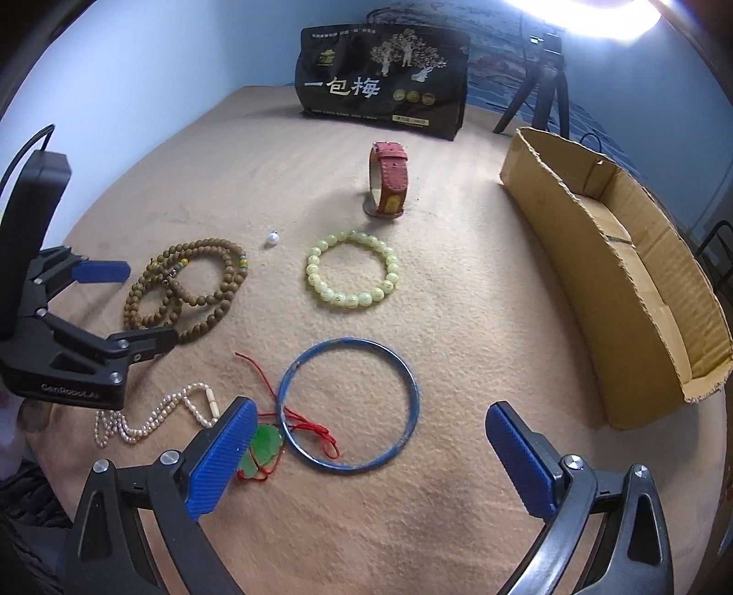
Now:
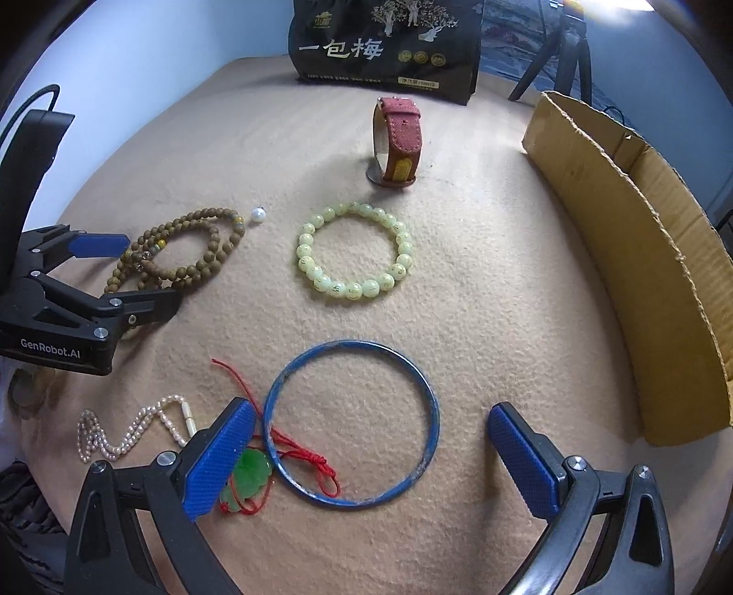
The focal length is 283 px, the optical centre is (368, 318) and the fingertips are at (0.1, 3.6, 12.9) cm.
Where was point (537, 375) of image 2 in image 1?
[502, 367]
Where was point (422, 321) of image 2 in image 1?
[405, 324]
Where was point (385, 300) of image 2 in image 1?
[377, 308]
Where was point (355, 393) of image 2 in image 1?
[352, 379]
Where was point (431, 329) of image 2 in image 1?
[412, 330]
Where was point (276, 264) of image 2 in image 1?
[289, 279]
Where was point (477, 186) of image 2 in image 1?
[456, 216]
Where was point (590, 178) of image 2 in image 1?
[552, 206]
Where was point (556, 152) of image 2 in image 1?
[525, 183]
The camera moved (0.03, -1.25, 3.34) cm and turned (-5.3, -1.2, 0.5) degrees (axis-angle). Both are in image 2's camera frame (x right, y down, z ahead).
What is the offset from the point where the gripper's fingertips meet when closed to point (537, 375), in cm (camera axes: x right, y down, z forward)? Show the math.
Same point in image 1: (502, 367)
Lens distortion: too large to triangulate
Depth by eye ≈ 11.0 cm
Right of the camera ≈ 7.7 cm
Down from the camera ≈ 2.6 cm
Offset = (right, down, depth) − fingertips = (7.7, 2.6, 11.0) − (0.1, 3.6, 12.9) = (7.6, -1.0, -1.9) cm
Between the fingers? no
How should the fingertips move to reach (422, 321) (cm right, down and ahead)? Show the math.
Same point in image 1: (405, 324)
Lens distortion: small
Corrected for the turn = (405, 324) rotated by (5.3, 1.2, -0.5) degrees = (411, 297)
Disparity in y = 297 − 321 = -24 px
Pixels from centre = 297 − 318 = -21 px
Depth = (focal length × move down − pixels from centre × move ahead) / disparity = (283 × (-1.25) − (-21) × 3.34) / (-24) = (-353.75 − (-70.14)) / (-24) = -283.61 / (-24) = 11.8 cm
Right of the camera = (x − centre x) × depth / focal length = (422 − 368) × 11.8 / 283 = 2.3 cm
Down from the camera = (y − centre y) × depth / focal length = (321 − 318) × 11.8 / 283 = 0.1 cm
Offset = (right, down, depth) − fingertips = (2.3, 0.1, 11.8) − (0.1, 3.6, 12.9) = (2.2, -3.5, -1.1) cm
Between the fingers? no
